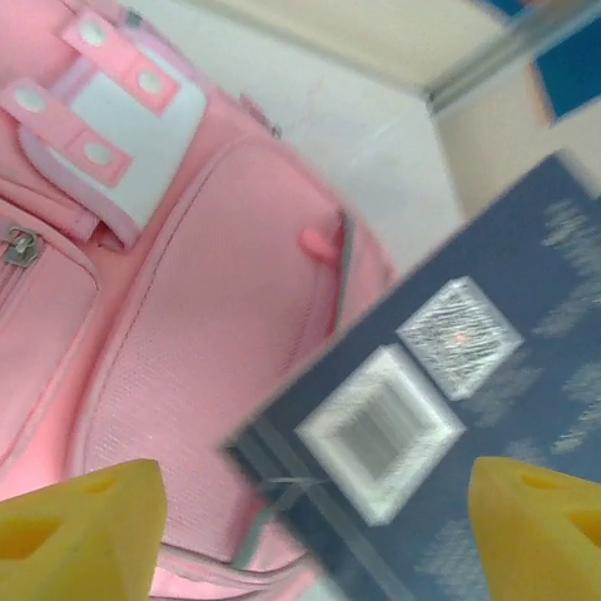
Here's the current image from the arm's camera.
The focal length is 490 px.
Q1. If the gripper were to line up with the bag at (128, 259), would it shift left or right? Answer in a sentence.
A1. Relative to my fingers, the bag at (128, 259) is on my left.

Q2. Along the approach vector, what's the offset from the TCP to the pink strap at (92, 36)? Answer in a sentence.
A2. The forward offset of the pink strap at (92, 36) from the gripper's fingertips along the gripper's pointing direction is 20.1 cm.

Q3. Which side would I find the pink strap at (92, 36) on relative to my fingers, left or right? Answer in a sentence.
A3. To reach the pink strap at (92, 36), the hand has to go left.

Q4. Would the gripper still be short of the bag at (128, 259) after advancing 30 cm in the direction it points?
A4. No

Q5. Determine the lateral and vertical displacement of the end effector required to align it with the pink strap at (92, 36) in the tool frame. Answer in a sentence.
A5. To center the pink strap at (92, 36) on the tool axis, the gripper moves 10.9 cm left and 8.5 cm up.

